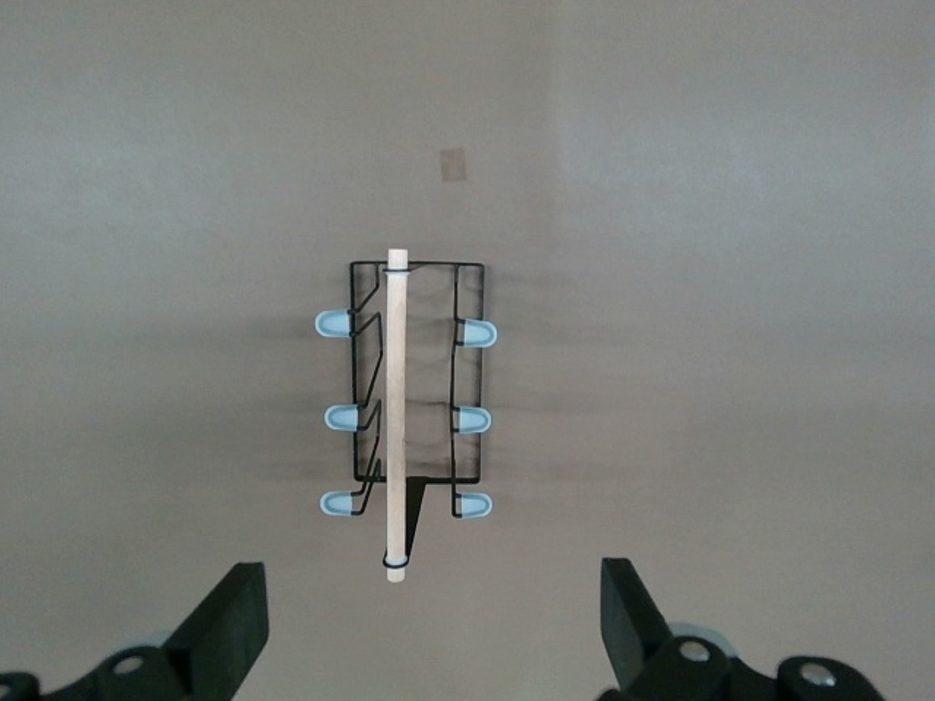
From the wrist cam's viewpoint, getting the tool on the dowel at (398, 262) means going up.
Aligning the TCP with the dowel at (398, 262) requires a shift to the left.
